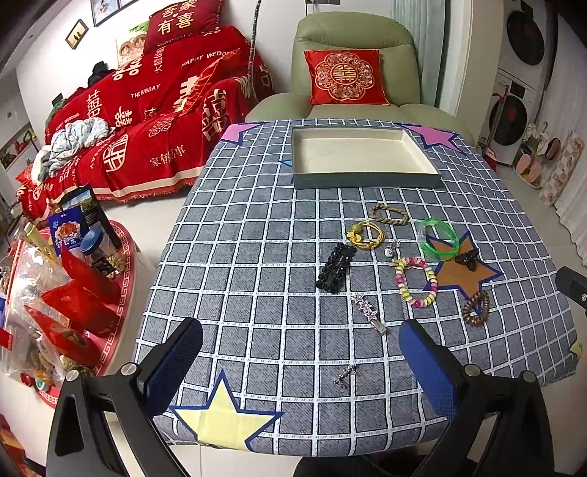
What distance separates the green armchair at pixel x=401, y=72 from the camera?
102.1 cm
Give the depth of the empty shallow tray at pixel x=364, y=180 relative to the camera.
40.6 cm
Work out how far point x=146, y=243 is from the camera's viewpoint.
116.2 cm
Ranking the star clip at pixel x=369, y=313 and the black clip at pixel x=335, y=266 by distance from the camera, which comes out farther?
the black clip
